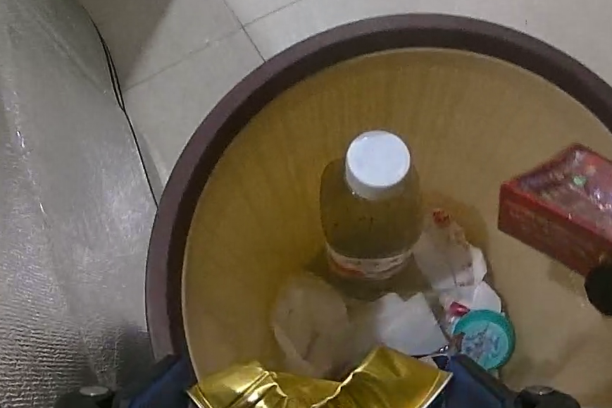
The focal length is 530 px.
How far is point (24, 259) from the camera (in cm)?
30.4
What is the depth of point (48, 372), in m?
0.271
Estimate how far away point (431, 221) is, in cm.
41.0
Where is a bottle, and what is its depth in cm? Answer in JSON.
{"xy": [371, 207], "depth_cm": 27.0}
